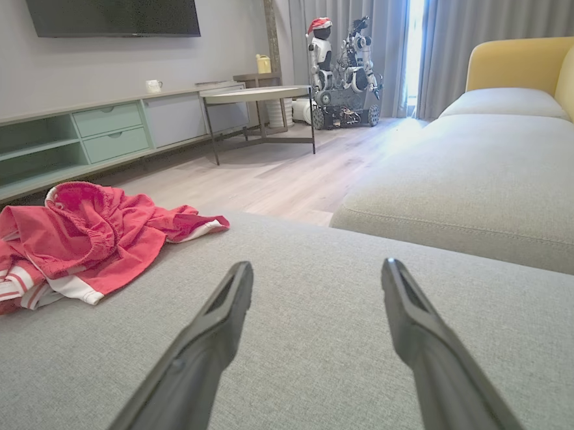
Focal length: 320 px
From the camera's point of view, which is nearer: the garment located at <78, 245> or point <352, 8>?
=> garment located at <78, 245>
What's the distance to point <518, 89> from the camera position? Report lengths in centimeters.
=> 203.9
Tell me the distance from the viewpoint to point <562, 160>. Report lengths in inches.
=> 27.5
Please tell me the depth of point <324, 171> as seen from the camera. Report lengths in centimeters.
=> 201.9
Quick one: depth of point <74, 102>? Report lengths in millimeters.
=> 2202
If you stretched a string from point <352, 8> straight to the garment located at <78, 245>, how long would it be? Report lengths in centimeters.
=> 397.8
